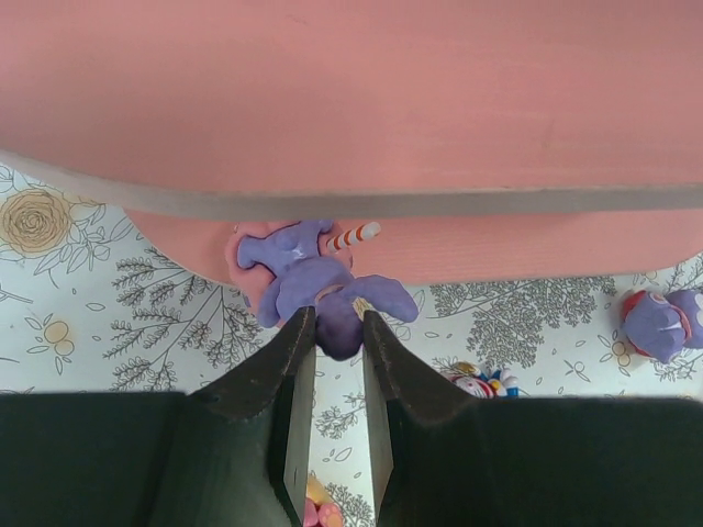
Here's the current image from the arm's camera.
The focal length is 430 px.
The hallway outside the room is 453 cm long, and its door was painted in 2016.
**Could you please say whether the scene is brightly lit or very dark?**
The scene is fairly well lit, with the patterned background looking bright.

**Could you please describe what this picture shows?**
A dark two-fingered gripper is at a purple figurine by the edge of a pink surface, with a few other small colourful toys lying on a white cloth or paper with a botanical pattern.

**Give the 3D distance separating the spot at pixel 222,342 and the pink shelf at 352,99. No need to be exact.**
roughly 203 millimetres

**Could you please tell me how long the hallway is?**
453 cm.

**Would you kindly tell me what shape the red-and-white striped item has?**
It is shaped like a short, thin stick.

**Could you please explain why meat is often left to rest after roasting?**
Resting helps the meat keep more of its juices when it is cut.

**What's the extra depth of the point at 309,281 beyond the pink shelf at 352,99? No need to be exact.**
roughly 95 millimetres

